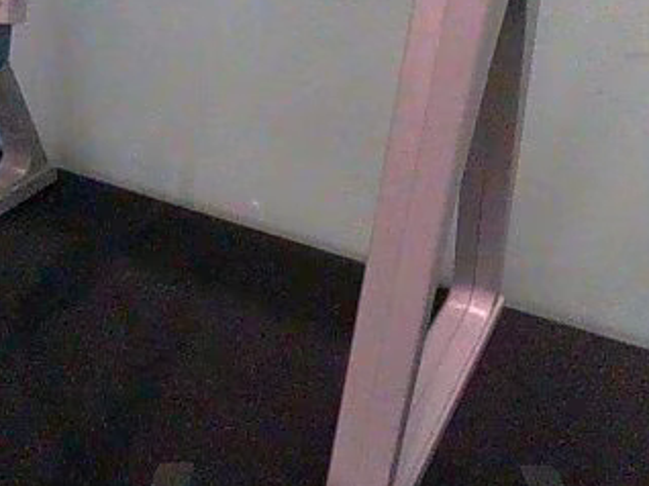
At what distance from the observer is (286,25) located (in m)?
0.397

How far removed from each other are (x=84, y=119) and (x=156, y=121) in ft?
0.173

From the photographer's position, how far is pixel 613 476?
0.326 m

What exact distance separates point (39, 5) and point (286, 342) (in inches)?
9.64

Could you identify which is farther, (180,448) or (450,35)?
(180,448)

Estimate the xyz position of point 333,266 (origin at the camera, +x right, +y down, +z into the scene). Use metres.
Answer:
(0.005, 0.013, 0.434)

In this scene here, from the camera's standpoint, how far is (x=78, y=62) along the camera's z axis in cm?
46.5

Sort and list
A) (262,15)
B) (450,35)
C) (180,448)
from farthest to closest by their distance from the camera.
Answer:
1. (262,15)
2. (180,448)
3. (450,35)

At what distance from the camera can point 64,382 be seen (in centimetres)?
35.5

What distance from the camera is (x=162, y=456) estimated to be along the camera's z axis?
1.062ft

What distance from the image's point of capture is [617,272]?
1.257 ft

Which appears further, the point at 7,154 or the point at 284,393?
the point at 7,154

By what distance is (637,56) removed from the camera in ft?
1.091

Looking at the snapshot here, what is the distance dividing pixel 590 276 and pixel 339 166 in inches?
5.45

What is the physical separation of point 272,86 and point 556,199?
154 millimetres

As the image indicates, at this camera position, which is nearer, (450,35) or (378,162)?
(450,35)

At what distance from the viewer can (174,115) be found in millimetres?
455

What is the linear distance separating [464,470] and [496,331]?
0.090 meters

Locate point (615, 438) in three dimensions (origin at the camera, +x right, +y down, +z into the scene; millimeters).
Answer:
(124, 83, 343)

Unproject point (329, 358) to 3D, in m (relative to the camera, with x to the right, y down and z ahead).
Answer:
(0.002, 0.054, 0.376)

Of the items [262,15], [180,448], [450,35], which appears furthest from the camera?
[262,15]

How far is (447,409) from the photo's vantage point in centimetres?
34.0

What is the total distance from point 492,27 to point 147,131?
11.45 inches
